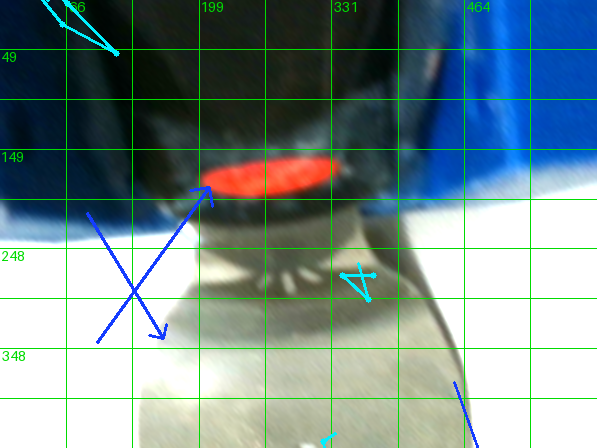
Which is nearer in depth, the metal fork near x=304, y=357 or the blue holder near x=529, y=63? the blue holder
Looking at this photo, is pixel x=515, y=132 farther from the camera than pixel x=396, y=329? no
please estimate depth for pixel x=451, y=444 ~88 millimeters
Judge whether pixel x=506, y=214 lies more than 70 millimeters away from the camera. yes
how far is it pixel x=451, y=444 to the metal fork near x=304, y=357 ~22 millimeters
